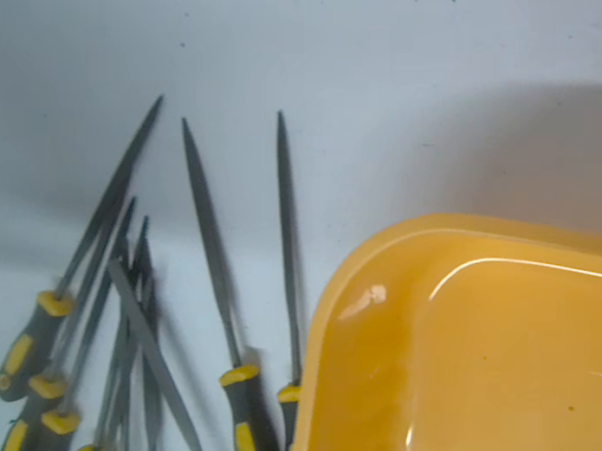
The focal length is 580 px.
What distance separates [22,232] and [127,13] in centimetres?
12.8

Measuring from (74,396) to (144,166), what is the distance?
12.3 centimetres

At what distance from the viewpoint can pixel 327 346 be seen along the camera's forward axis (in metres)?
0.198

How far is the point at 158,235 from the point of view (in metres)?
0.318

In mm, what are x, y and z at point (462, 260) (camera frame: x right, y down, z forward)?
(67, 13, 229)

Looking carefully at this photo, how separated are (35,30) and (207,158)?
12.8 centimetres

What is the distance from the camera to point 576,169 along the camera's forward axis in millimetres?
208

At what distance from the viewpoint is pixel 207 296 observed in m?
0.303

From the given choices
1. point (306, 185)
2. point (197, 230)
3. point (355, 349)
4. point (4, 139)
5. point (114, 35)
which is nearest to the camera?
point (355, 349)

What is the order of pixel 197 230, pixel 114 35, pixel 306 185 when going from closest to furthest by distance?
pixel 306 185
pixel 197 230
pixel 114 35

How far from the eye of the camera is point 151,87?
316mm

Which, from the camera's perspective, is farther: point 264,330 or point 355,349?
point 264,330

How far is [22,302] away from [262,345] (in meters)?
0.154

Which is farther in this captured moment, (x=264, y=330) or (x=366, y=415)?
(x=264, y=330)

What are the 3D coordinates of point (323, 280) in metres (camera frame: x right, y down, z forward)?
(0.013, 0.023, 0.269)

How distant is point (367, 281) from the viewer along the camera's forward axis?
197mm

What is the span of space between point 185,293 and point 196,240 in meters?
0.026

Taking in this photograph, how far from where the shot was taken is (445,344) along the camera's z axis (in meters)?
0.236

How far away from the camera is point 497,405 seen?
0.226m

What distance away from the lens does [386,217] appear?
0.252 meters

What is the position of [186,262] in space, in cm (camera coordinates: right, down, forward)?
(-5.1, 1.7, 30.9)

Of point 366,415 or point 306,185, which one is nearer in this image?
point 366,415

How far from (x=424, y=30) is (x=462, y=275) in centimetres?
9.7
